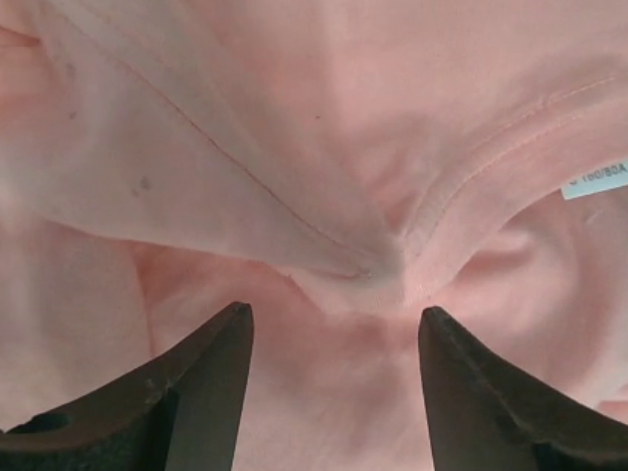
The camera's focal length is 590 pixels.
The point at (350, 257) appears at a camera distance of 17 cm.
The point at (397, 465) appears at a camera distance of 18 cm.
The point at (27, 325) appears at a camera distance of 16 cm.
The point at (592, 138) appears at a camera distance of 19 cm.
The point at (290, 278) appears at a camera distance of 20 cm.
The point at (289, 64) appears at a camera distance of 18 cm.
